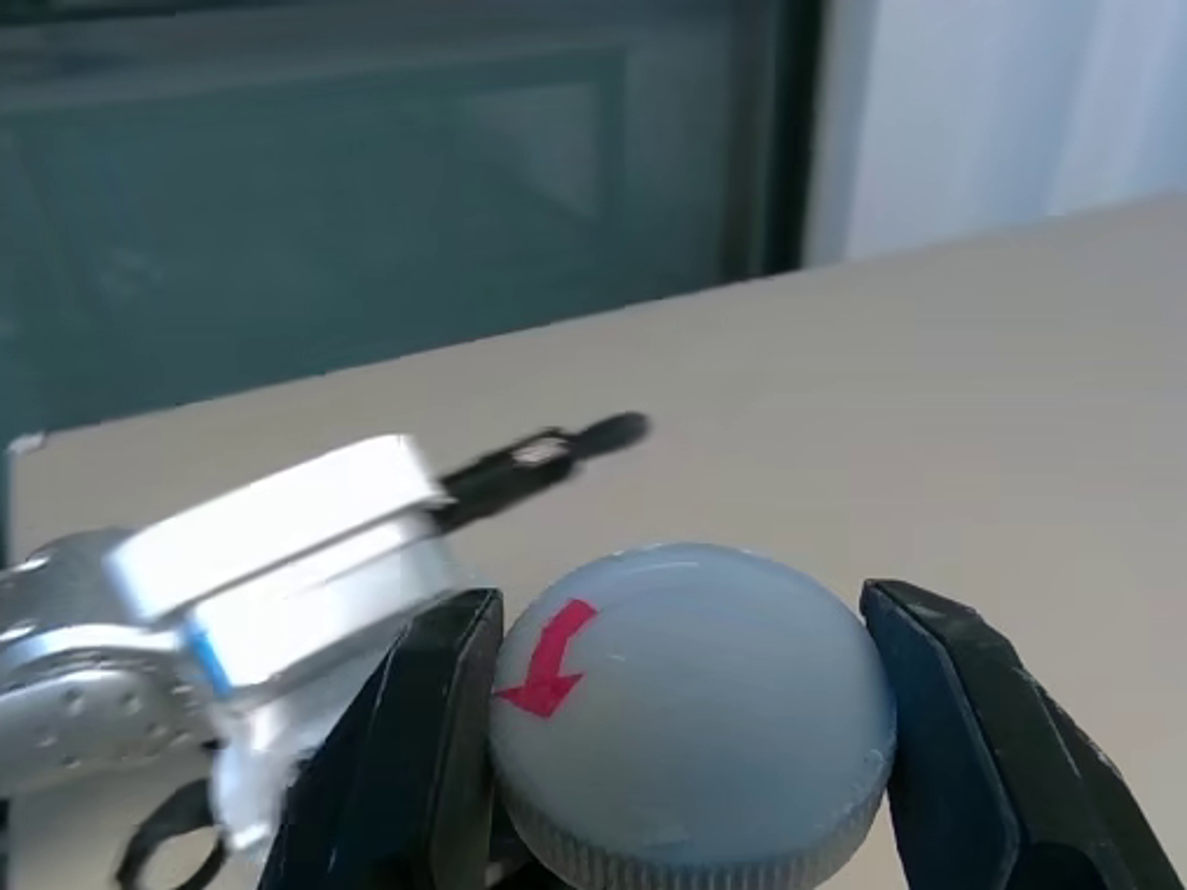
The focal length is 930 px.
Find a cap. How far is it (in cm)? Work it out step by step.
Position in the image: (694, 722)
Edges: (490, 731), (895, 731)
Size in the image = 895 − 490 = 405 px
Actual size ≈ 5.0 cm
Distance = focal length × actual size ÷ size in the image = 930 × 5.0 ÷ 405 = 11.5 cm
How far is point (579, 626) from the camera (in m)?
0.12
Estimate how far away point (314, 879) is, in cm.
7.8
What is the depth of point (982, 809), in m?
0.09
